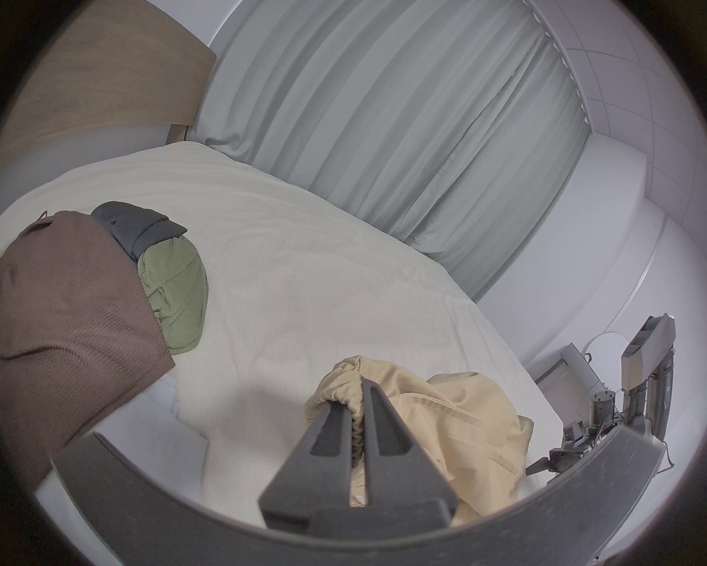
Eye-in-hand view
Prompt: The spot at pixel (433, 249) closer than 300 cm to the lens?
Response: yes

Prompt: How far apart, point to point, are the spot at pixel (433, 249) and the spot at pixel (217, 323), in cm?
Response: roughly 148.4 cm

Prompt: What distance separates the spot at pixel (434, 114) from the camera, in cm?
Response: roughly 84.0 cm

Prompt: Under 42 cm from the camera, the spot at pixel (345, 185)?
Response: no

Prompt: Checking: how far is the spot at pixel (433, 298) from my camera right now, in cm?
Response: roughly 70.1 cm

Prompt: Distance of the spot at pixel (472, 252) from the lens, in cm?
Response: roughly 152.8 cm

